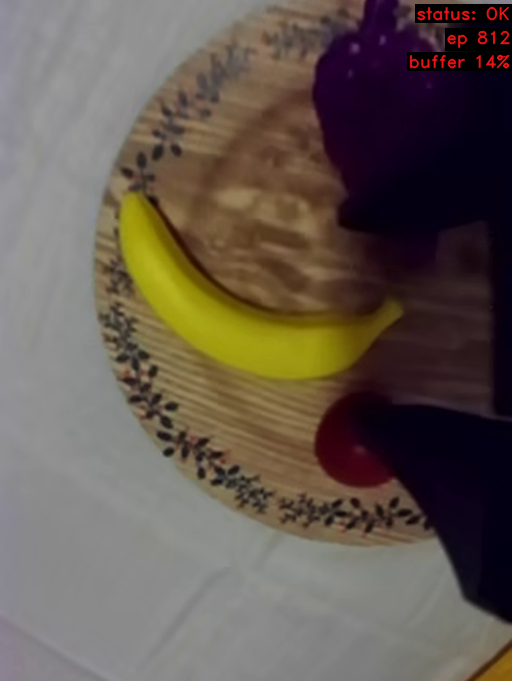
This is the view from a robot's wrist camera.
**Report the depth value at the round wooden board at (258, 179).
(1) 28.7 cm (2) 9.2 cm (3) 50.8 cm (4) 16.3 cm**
1

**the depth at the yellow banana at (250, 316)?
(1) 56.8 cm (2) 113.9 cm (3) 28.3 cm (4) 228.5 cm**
3

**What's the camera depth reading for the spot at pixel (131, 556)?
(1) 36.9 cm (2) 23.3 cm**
1

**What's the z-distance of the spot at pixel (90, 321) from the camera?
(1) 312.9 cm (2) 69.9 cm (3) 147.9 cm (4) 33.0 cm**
4

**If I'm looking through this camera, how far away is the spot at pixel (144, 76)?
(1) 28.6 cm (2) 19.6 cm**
1

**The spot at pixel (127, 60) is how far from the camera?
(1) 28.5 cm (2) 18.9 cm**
1

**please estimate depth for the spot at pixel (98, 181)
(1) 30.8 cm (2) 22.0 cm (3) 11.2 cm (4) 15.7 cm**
1

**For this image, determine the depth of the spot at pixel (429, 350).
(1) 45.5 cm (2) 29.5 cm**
2

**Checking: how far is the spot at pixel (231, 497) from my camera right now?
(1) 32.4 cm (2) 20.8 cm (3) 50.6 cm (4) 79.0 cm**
1

